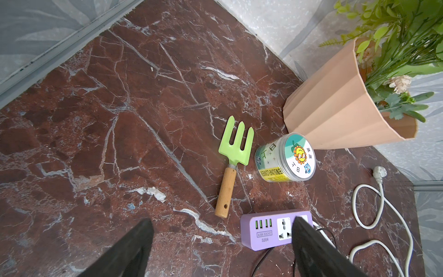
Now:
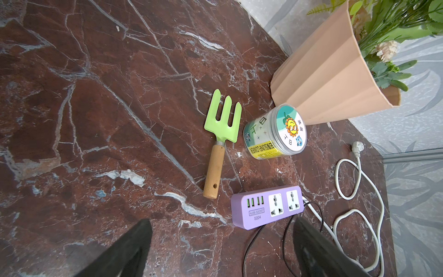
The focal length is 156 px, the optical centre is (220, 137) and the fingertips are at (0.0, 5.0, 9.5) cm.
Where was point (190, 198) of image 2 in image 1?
[203, 216]
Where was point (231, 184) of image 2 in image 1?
[241, 204]
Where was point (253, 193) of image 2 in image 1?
[262, 215]
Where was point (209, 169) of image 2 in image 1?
[221, 190]
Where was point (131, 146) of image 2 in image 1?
[157, 167]
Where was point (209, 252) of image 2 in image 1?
[218, 268]
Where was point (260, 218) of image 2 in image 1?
[267, 240]
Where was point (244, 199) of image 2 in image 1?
[253, 221]
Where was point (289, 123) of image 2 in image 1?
[297, 151]
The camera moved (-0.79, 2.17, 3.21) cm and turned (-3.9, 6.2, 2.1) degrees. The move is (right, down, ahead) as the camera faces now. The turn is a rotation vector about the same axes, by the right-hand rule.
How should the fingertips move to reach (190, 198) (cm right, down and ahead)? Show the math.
Match in image 1: (203, 216)
Lens distortion: small
With the camera's turn undone = (203, 216) rotated by (3.9, -6.2, -2.1) degrees = (189, 205)
Parallax in y = 205 - 198 = 7 px, too small to triangulate
Estimated depth ≈ 24.0 cm
Right of the camera ≈ -4.6 cm
Down from the camera ≈ 8.8 cm
From the fingertips = (right, down, depth) - fingertips = (-4.6, 8.8, 24.0) - (0.0, 5.0, 9.5) = (-4.6, 3.8, 14.5) cm
If I closed now, would that point be between the fingertips? no
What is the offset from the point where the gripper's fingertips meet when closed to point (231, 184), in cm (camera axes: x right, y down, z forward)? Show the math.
Match in image 1: (241, 204)
Lens distortion: small
With the camera's turn undone = (241, 204) rotated by (3.9, -6.2, -2.1) degrees = (226, 191)
Parallax in y = 191 - 184 = 7 px, too small to triangulate
Estimated depth ≈ 28.2 cm
Right of the camera ≈ 2.0 cm
Down from the camera ≈ 7.9 cm
From the fingertips = (right, down, depth) - fingertips = (2.0, 7.9, 28.2) - (0.0, 5.0, 9.5) = (2.0, 2.9, 18.7) cm
If I closed now, would that point be between the fingertips? no
